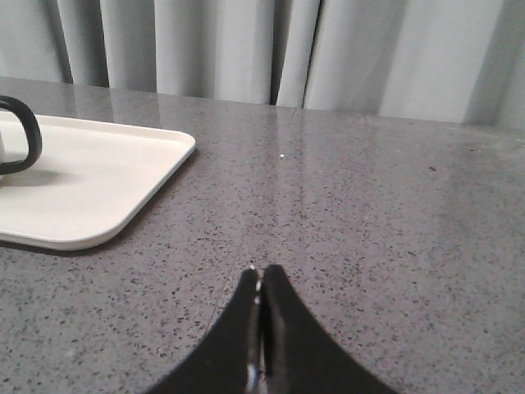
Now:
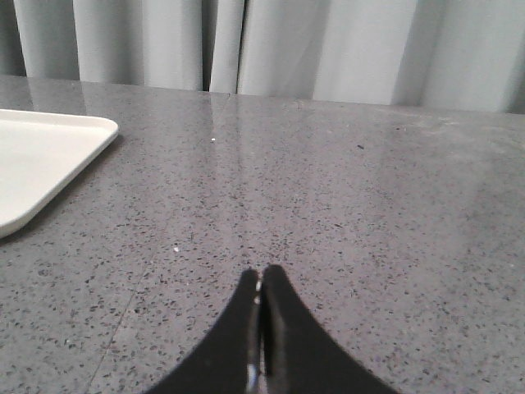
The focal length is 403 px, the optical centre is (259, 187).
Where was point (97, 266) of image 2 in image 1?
[181, 278]
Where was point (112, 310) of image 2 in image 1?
[197, 323]
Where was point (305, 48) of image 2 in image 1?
[375, 64]
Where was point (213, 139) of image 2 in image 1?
[282, 156]
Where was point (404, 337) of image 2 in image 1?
[484, 379]
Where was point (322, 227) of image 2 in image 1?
[395, 254]
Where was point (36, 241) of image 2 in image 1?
[127, 250]
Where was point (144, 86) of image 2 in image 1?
[216, 99]
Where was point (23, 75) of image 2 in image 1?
[106, 86]
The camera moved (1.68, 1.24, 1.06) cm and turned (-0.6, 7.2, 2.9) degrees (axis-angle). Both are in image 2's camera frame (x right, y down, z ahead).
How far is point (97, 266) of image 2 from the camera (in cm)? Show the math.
In image 1: (181, 278)
Lens distortion: small
Corrected for the turn = (181, 278) rotated by (0.6, -7.2, -2.9) degrees = (132, 282)
Disparity in x = 132 - 97 = 35 px
Pixels from centre = 132 - 259 = -127 px
Depth = (focal length · move right - pixels from centre · move ahead) / disparity = (403 · 1.68 - (-127) · 1.06) / 35 = (677.04 - (-134.62)) / 35 = 811.66 / 35 = 23.2 cm
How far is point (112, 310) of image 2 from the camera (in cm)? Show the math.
In image 1: (197, 323)
Lens distortion: small
Corrected for the turn = (197, 323) rotated by (0.6, -7.2, -2.9) degrees = (151, 326)
Disparity in x = 151 - 112 = 39 px
Pixels from centre = 151 - 259 = -108 px
Depth = (focal length · move right - pixels from centre · move ahead) / disparity = (403 · 1.68 - (-108) · 1.06) / 39 = (677.04 - (-114.48)) / 39 = 791.52 / 39 = 20.3 cm
